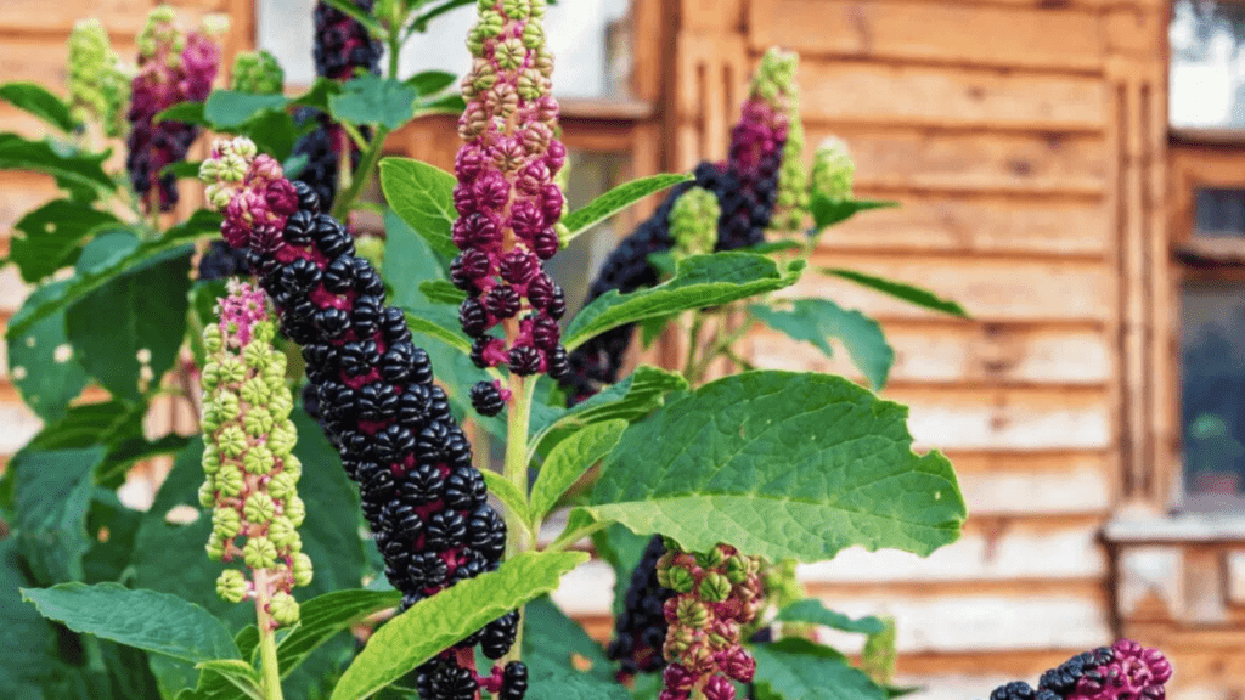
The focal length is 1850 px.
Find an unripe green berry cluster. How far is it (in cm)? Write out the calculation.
Location: (252, 455)
Endpoints: (235, 281), (276, 621)
Size in pixels = √((276 - 235)² + (621 - 281)²) = 342 px
Real size ≈ 8.7 cm
Distance = focal length × real size / size in pixels = 1850 × 8.7 / 342 = 47.1 cm
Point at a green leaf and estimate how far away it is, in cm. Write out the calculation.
Location: (781, 472)
Endpoints: (606, 461), (956, 484)
Size in pixels = √((956 - 606)² + (484 - 461)²) = 351 px
Real size ≈ 9.5 cm
Distance = focal length × real size / size in pixels = 1850 × 9.5 / 351 = 50.1 cm
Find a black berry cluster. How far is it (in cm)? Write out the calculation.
Location: (387, 425)
Endpoints: (294, 186), (473, 690)
Size in pixels = √((473 - 294)² + (690 - 186)²) = 535 px
Real size ≈ 13.8 cm
Distance = focal length × real size / size in pixels = 1850 × 13.8 / 535 = 47.7 cm
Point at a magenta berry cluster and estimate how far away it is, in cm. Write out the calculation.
Location: (158, 92)
Endpoints: (148, 207), (173, 12)
Size in pixels = √((173 - 148)² + (207 - 12)²) = 197 px
Real size ≈ 9.8 cm
Distance = focal length × real size / size in pixels = 1850 × 9.8 / 197 = 92.0 cm
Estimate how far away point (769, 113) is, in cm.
93.3
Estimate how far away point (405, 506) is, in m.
0.48
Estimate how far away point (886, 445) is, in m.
0.49
